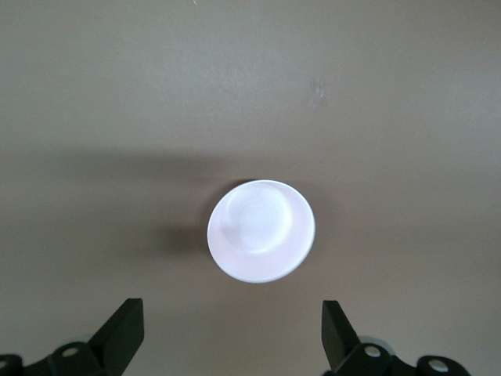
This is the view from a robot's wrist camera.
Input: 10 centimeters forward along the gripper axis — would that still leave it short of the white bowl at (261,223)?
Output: Yes.
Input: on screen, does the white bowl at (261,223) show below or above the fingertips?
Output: Above.
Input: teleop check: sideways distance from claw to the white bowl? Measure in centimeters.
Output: 2.1 centimeters right.
